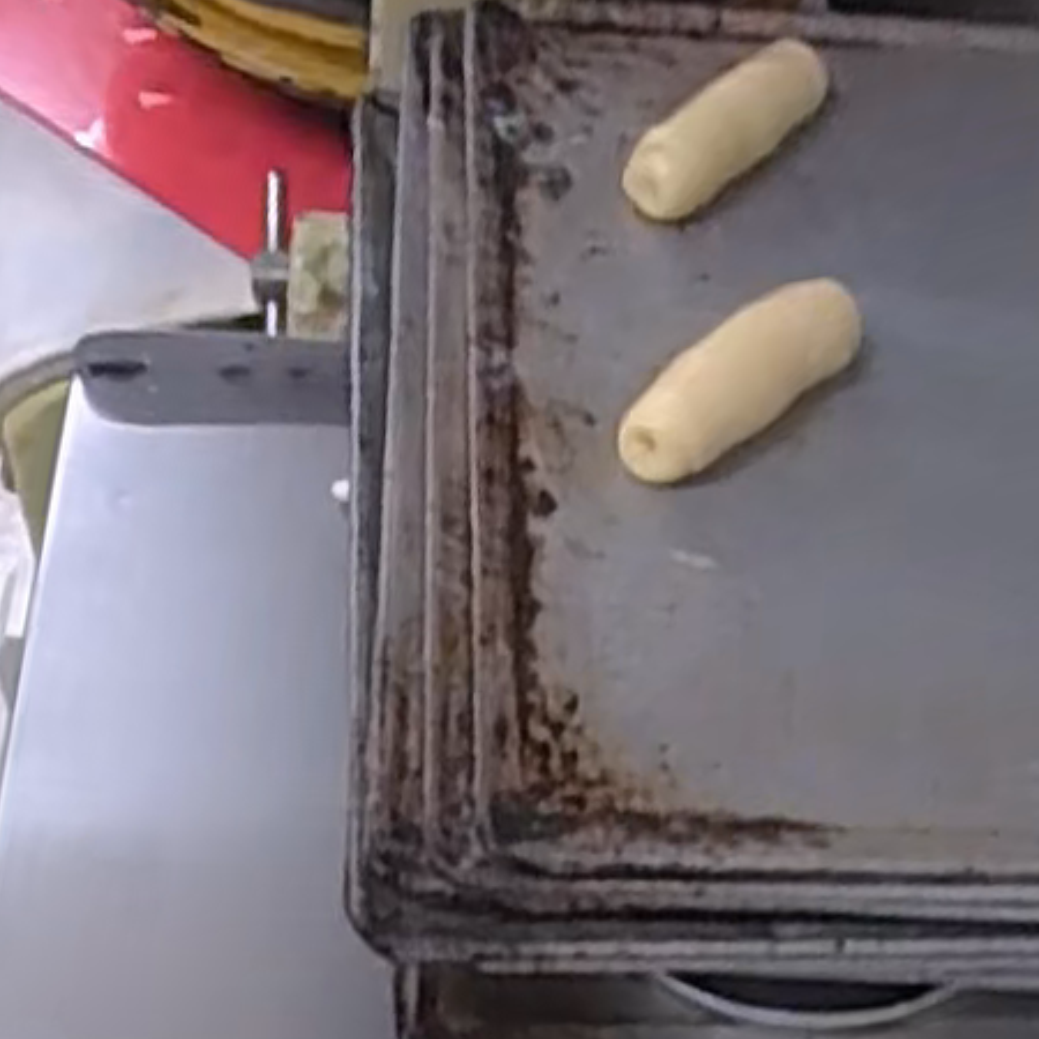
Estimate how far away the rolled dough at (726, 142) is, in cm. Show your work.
Edges: (630, 204), (821, 57)
Real size ~ 7.7 cm
Size in the image = sqrt((821 - 630)**2 + (204 - 57)**2) = 241 px
Focal length ~ 1590 px
Distance from the camera = focal length * real size / size in the image = 1590 * 7.7 / 241 = 50.8 cm
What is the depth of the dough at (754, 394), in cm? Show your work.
Edges: (624, 468), (853, 294)
Real size ~ 8.2 cm
Size in the image = sqrt((853 - 624)**2 + (468 - 294)**2) = 288 px
Distance from the camera = focal length * real size / size in the image = 1590 * 8.2 / 288 = 45.3 cm
